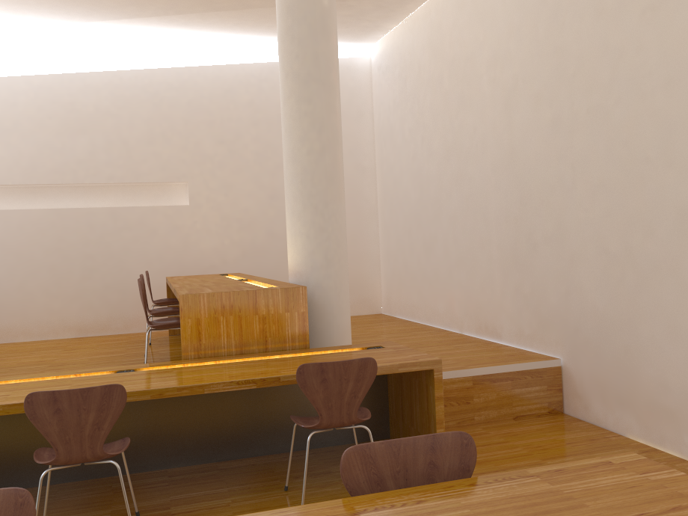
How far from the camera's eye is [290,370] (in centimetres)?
336

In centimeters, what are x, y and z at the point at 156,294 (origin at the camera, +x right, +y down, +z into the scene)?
(-207, 40, 734)

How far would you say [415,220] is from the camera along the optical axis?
6944 mm

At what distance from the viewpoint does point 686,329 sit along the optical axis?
3.48 m

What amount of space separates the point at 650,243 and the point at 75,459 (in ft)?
10.2

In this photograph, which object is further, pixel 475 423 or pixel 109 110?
pixel 109 110

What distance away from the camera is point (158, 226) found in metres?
7.34

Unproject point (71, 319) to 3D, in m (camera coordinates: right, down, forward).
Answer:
(-2.90, 0.66, 7.10)

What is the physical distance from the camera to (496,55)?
17.0 ft

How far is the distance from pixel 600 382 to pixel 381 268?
13.5ft

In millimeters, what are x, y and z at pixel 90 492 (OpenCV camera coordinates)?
(-1321, 1219, 3475)

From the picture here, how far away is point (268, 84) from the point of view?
767cm

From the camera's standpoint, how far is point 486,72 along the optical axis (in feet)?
17.6

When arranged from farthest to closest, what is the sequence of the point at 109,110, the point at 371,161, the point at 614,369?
1. the point at 371,161
2. the point at 109,110
3. the point at 614,369

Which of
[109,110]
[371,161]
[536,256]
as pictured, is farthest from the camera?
[371,161]

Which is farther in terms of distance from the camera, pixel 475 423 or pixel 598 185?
pixel 475 423

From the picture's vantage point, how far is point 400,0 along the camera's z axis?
20.8 feet

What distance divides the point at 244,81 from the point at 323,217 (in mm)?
3659

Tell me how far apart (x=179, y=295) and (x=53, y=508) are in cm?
126

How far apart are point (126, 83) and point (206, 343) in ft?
14.4

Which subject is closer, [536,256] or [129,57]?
[536,256]

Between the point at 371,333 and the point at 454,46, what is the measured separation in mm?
2732

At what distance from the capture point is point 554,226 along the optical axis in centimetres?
457
